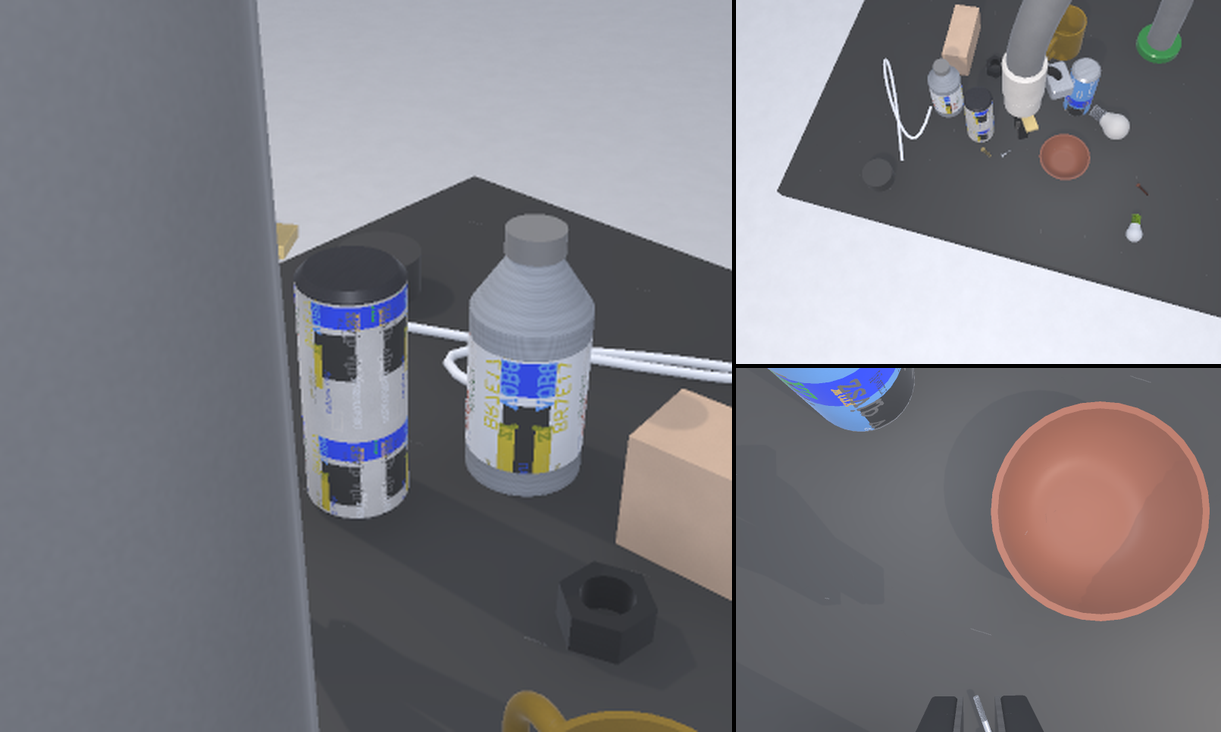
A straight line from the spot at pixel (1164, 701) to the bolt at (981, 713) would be 3.6in long.
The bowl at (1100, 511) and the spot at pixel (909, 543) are 3.8in apart.
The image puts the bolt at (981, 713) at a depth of 7.9in.
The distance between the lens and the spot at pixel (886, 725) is 8.1in.
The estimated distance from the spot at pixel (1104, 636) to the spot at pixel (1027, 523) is 2.7in.
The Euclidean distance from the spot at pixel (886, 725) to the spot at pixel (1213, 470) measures 8.2in.
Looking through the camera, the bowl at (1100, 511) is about 8.0in away.
